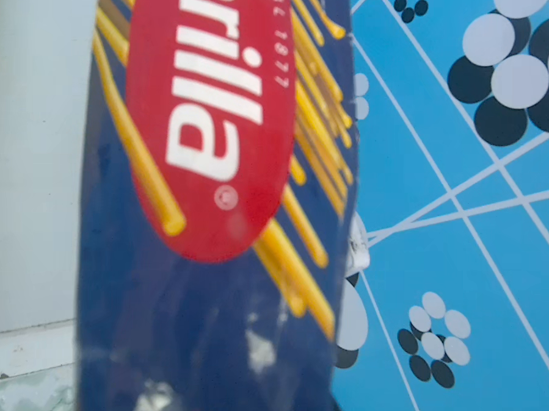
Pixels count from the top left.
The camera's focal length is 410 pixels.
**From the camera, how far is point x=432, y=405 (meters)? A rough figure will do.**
0.43 meters

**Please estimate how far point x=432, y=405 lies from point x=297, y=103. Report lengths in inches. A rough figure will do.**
16 inches

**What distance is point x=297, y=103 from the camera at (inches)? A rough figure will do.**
3 inches

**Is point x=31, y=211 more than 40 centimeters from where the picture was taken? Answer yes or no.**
No

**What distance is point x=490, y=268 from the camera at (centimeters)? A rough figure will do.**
36 centimeters

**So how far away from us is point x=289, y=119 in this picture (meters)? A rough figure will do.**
0.07 meters

